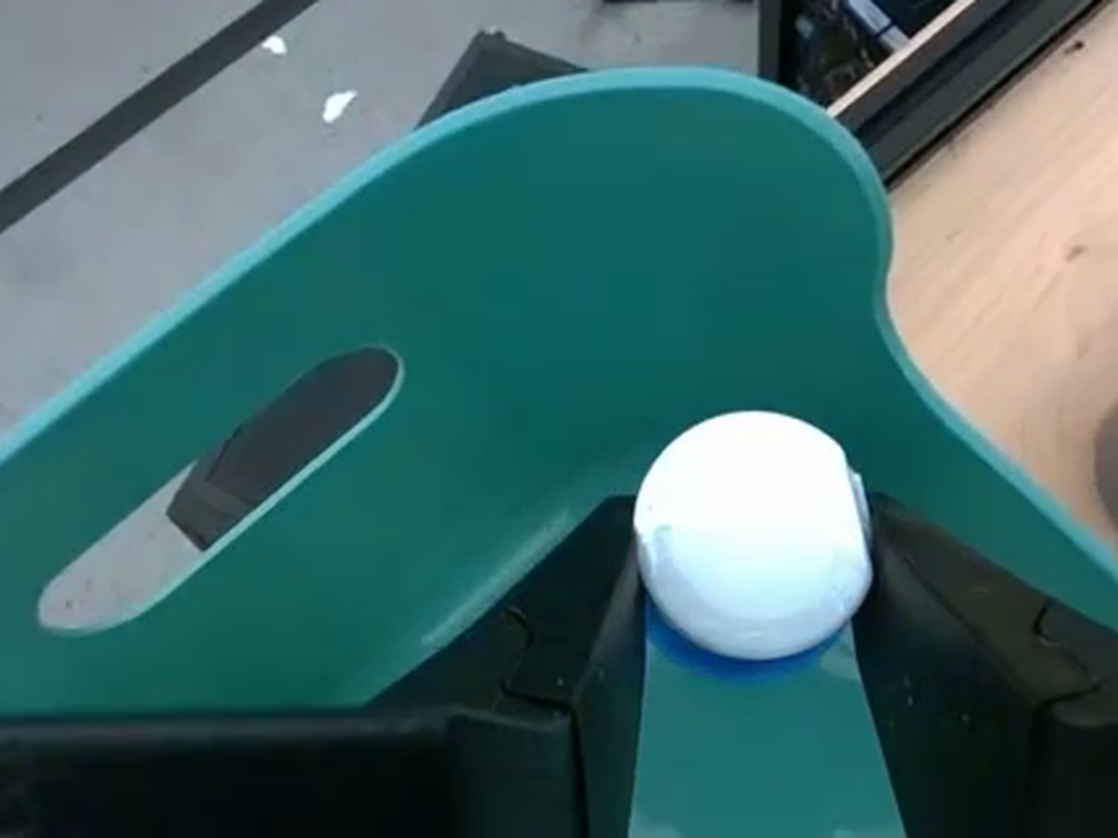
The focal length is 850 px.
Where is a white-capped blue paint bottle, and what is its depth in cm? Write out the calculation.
Pixel: (755, 540)
Edge pixels: (742, 411), (766, 675)
Size in pixels = sqrt((766 - 742)^2 + (675 - 411)^2) = 265 px
Real size ≈ 2.8 cm
Distance from the camera = focal length * real size / size in pixels = 850 * 2.8 / 265 = 9.0 cm
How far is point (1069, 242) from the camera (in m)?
0.221
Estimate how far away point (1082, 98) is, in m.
0.234
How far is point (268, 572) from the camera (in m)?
0.149
